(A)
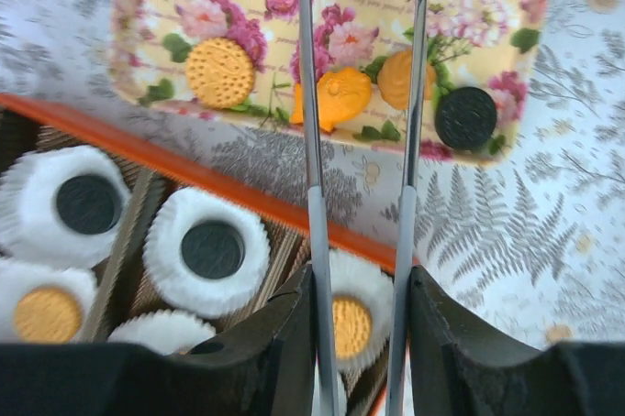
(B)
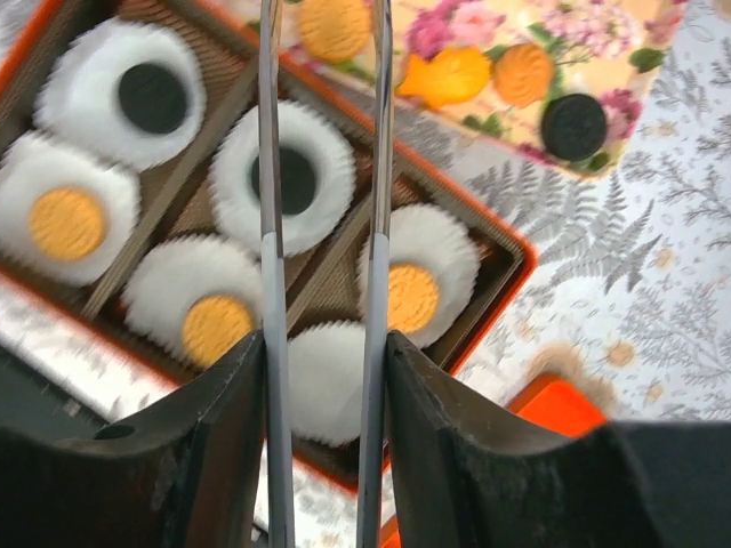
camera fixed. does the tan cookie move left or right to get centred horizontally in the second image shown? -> Right.
